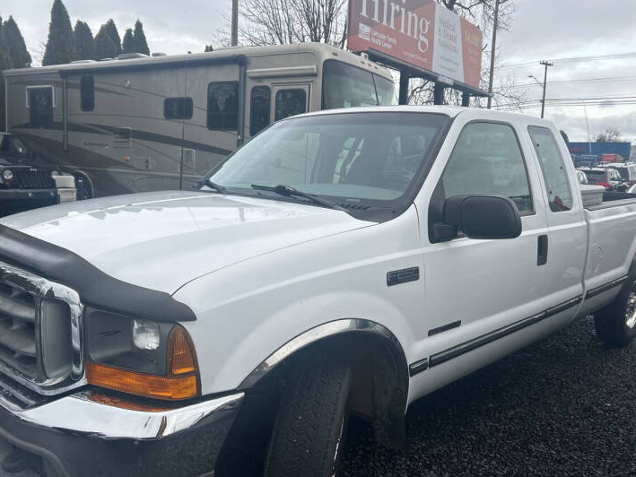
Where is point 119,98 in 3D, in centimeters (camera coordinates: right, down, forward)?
(-358, -254, 1102)

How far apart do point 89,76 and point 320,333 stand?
1078 cm

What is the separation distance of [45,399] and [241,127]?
7.82 meters

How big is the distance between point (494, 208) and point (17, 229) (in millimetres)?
1932

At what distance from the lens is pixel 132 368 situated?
1838 mm

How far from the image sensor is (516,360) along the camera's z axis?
4743 millimetres

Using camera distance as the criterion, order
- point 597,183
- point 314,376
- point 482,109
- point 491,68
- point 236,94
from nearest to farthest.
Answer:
1. point 314,376
2. point 482,109
3. point 236,94
4. point 597,183
5. point 491,68

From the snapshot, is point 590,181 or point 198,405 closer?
point 198,405

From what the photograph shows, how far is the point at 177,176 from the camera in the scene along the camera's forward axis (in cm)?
1030

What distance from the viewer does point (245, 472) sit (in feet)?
8.94

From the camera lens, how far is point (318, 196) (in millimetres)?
2928

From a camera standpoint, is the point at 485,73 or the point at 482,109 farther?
the point at 485,73

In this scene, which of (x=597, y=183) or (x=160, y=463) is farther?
(x=597, y=183)

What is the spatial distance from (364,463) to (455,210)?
4.51ft

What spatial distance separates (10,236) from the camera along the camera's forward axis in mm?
2294

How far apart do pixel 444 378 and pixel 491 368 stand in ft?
5.65

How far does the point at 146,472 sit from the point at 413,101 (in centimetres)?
2588

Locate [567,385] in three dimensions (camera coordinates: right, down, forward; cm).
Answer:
(173, 103, 425)

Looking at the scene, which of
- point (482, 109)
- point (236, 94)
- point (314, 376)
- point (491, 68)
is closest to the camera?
point (314, 376)

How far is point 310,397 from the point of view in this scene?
7.15 ft

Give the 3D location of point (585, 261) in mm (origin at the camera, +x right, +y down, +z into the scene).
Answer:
(1798, 154, 4119)

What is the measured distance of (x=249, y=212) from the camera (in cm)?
263

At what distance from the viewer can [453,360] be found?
2.96 meters
